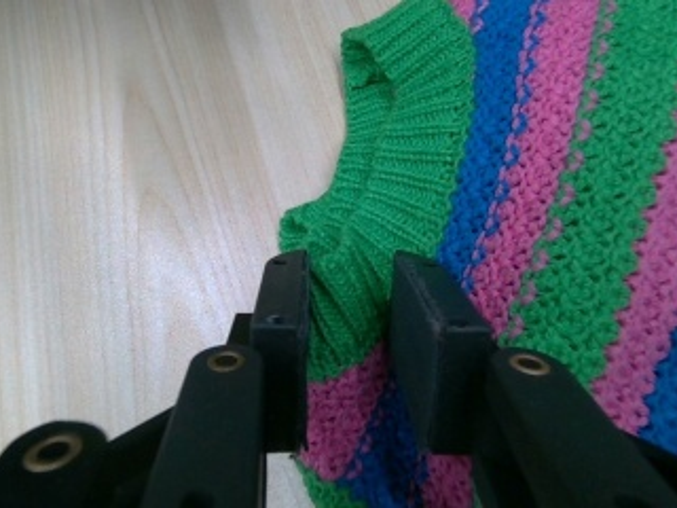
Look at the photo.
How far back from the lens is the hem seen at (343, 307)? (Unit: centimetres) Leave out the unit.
9.7
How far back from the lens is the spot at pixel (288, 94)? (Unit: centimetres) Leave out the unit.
14.5
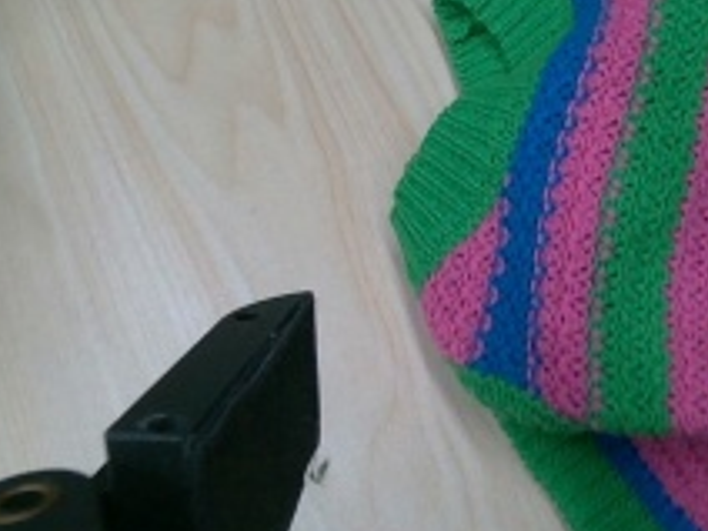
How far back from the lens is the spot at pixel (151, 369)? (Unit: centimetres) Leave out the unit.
20.6
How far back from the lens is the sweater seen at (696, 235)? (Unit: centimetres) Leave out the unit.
15.0
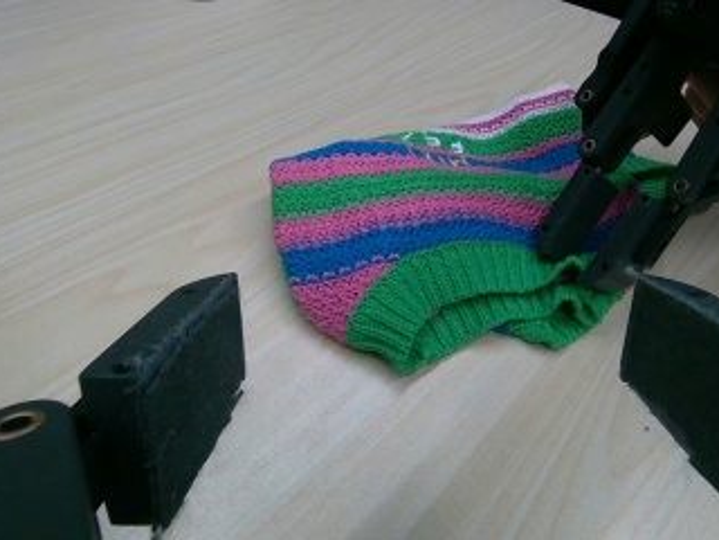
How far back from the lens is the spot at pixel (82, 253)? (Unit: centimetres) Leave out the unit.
21.4
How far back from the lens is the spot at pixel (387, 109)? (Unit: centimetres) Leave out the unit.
30.1
